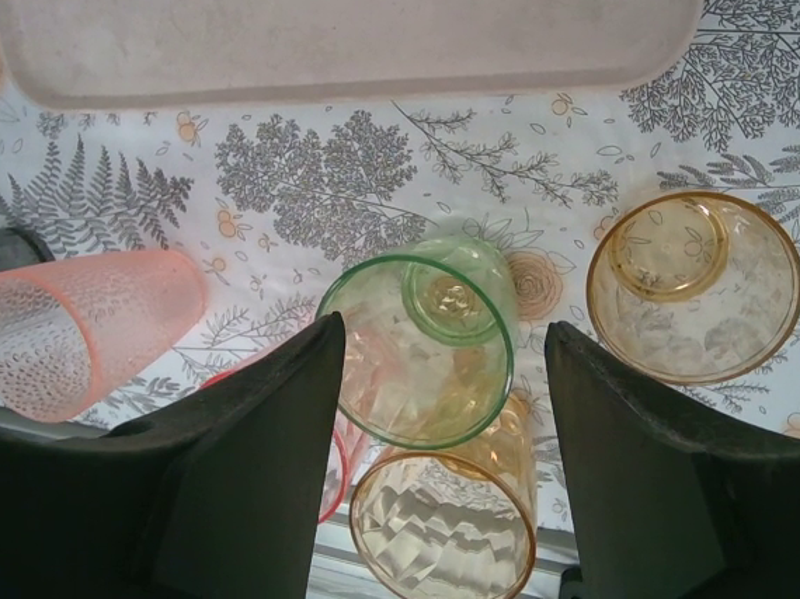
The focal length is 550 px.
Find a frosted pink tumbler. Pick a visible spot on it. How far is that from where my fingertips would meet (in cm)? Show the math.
Where the fingertips would meet: pixel (444, 331), depth ~ 14.9 cm
Frosted pink tumbler: pixel (84, 321), depth ~ 24.8 cm
Forward = object depth - fingertip depth = 24.8 - 14.9 = 9.9 cm
Right of the fingertips ~ -16.4 cm
Down from the fingertips ~ 0.9 cm
Straight-line distance = sqrt(forward**2 + right**2 + down**2) = sqrt(9.9**2 + (-16.4)**2 + 0.9**2) = 19.2 cm
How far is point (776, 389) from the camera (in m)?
0.275
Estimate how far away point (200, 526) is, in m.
0.065
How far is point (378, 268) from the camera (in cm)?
21.8
